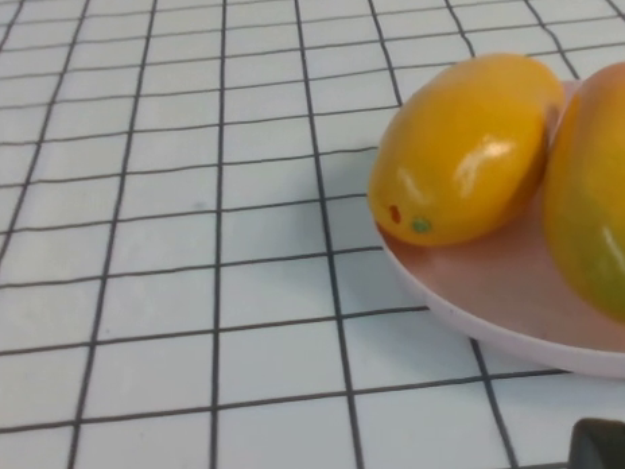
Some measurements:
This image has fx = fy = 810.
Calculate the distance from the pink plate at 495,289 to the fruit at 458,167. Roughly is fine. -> About 52 millimeters
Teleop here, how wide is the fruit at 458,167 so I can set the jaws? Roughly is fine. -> About 61 millimeters
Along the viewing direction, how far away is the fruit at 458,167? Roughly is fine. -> About 297 millimeters
